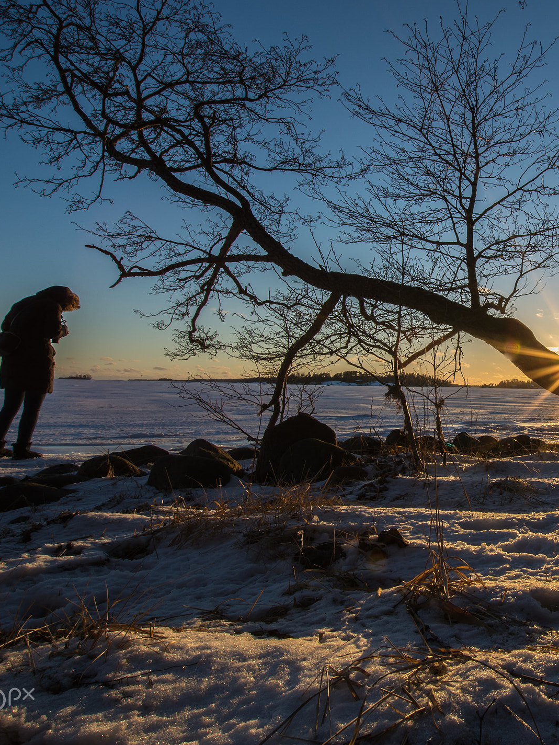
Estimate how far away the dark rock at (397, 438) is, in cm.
650.8
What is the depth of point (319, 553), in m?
2.150
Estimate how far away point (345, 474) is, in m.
4.203
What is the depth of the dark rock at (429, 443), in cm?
523.8
